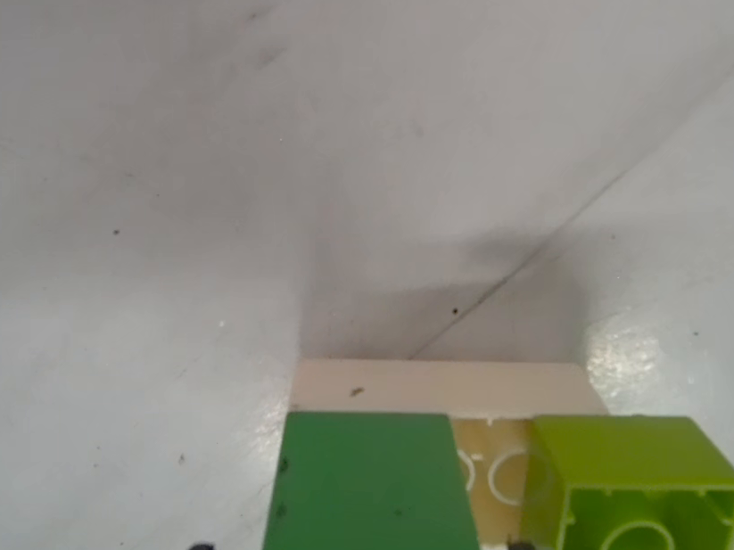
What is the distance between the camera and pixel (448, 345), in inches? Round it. around 5 inches
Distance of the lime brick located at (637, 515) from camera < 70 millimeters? no
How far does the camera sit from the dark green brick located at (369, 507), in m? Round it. around 0.09 meters
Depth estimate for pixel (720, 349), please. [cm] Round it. around 14 centimeters
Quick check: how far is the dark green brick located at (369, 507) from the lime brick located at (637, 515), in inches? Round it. around 2 inches
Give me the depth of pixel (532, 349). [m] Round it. around 0.14 meters
